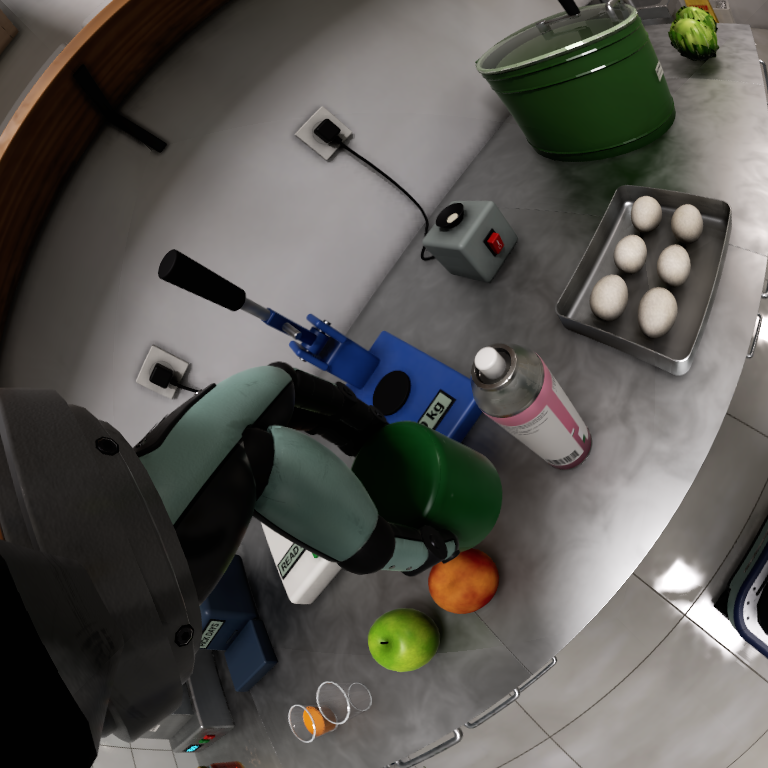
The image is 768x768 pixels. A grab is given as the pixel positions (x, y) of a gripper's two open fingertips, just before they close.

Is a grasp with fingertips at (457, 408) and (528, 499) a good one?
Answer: No

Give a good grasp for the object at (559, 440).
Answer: [[472, 357], [564, 391]]

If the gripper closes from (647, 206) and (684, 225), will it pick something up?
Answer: No

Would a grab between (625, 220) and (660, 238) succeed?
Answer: Yes

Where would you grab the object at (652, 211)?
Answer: [[639, 238], [665, 212]]

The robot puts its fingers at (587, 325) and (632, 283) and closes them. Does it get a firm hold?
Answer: Yes

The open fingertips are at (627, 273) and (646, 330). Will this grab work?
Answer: No

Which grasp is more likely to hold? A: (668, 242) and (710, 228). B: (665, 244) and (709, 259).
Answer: A

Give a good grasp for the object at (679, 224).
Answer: [[665, 232], [711, 232]]

